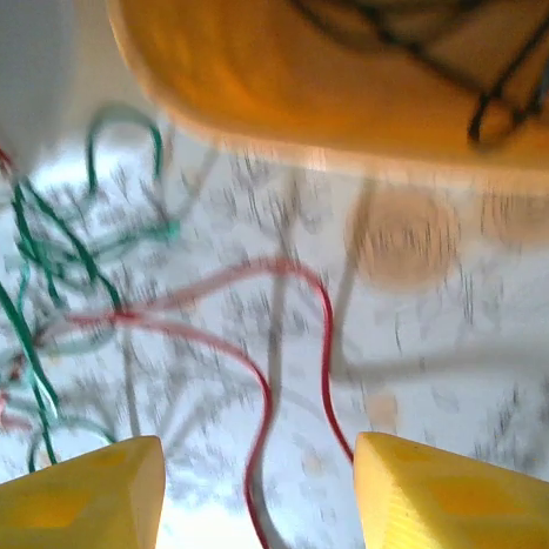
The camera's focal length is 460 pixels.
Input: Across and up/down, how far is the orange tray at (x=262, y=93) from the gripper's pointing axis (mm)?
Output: right by 3, up by 64
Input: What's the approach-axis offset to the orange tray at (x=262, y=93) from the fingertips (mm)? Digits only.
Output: 99
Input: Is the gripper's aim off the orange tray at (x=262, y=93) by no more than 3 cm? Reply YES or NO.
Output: NO.
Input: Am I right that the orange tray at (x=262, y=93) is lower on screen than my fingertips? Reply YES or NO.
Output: NO.
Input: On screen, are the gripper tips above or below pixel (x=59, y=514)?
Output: Above.
